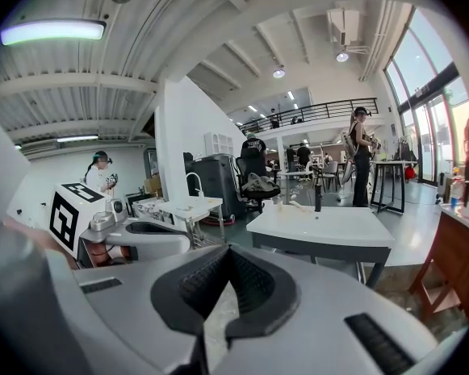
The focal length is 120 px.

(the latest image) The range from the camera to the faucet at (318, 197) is 2.2ft.
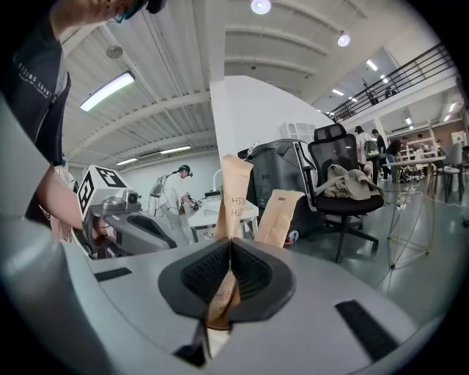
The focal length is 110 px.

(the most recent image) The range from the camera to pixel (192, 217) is 2.4ft.
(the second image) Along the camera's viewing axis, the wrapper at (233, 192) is 0.4ft out.
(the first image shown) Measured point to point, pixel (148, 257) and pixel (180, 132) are 6.1ft apart.
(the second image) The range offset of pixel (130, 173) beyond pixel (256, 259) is 12.8ft.
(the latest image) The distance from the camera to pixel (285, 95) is 7.8ft.
